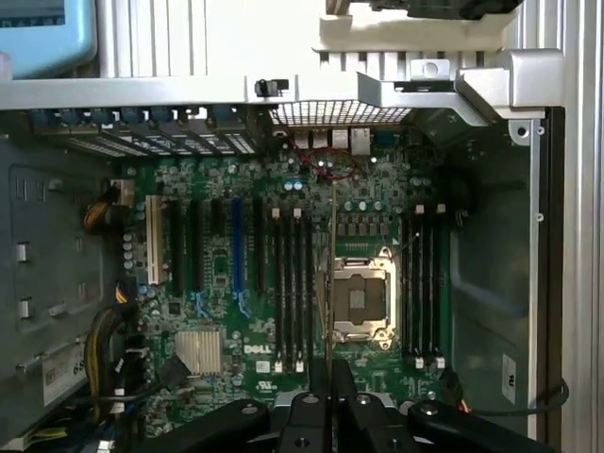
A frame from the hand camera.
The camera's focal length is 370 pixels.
How far is the surface at (475, 204) from me, looking through this camera? No need to be exact. Say it as you would aloud. thirty-two centimetres
I want to know how far the surface at (601, 330) is from the surface at (371, 102). No need to be exact. Say it as you would aloud. thirty-seven centimetres
The surface at (601, 330) is less than 20 centimetres from camera, true? Reply YES or NO. NO
Nearer to camera: the surface at (371, 102), or the surface at (430, 276)? the surface at (371, 102)
Looking at this photo, what's the depth of the surface at (260, 208)? No need to be exact. Say it as you would aloud. thirty-seven centimetres
